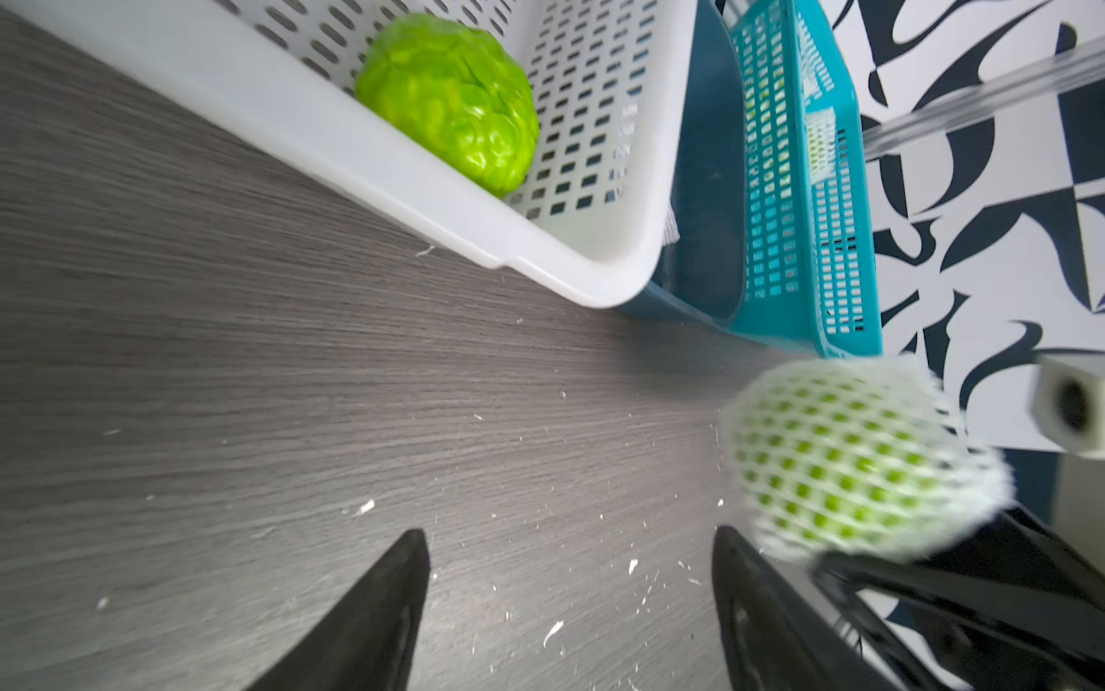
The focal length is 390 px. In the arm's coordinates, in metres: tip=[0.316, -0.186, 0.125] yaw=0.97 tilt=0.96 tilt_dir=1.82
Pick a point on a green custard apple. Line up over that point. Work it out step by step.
Green custard apple: pixel (443, 82)
Going straight down, the gripper lands at: (396, 491)
Gap right in the image ≈ -0.022 m (as if seen from straight overhead; perspective puts the point's pixel right of the landing spot)
Gap up in the image ≈ 0.135 m
Image right, in the arm's axes = (cos(yaw), sin(yaw)) = (cos(0.97), sin(0.97)) = (0.565, 0.825)
Image up, in the arm's axes = (-sin(yaw), cos(yaw)) = (-0.825, 0.565)
Move = gap right × image right + gap up × image up = -0.022 × (0.565, 0.825) + 0.135 × (-0.825, 0.565) = (-0.124, 0.058) m
Target = tip + move = (0.316, -0.186) + (-0.124, 0.058) = (0.192, -0.128) m
Length of the move = √((-0.124)² + 0.058²) = 0.137 m
Lined up already (within 0.02 m)? 0.137 ≥ 0.02, so no
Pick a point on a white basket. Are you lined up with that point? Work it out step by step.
White basket: pixel (232, 56)
Going straight down, the gripper lands at: (396, 491)
Gap right in the image ≈ -0.073 m
Gap up in the image ≈ 0.086 m
Image right, in the arm's axes = (cos(yaw), sin(yaw)) = (cos(0.97), sin(0.97)) = (0.565, 0.825)
Image up, in the arm's axes = (-sin(yaw), cos(yaw)) = (-0.825, 0.565)
Move = gap right × image right + gap up × image up = -0.073 × (0.565, 0.825) + 0.086 × (-0.825, 0.565) = (-0.112, -0.012) m
Target = tip + move = (0.316, -0.186) + (-0.112, -0.012) = (0.204, -0.198) m
Length of the move = √((-0.112)² + (-0.012)²) = 0.113 m
Lined up (within 0.02 m)? 0.113 ≥ 0.02, so no
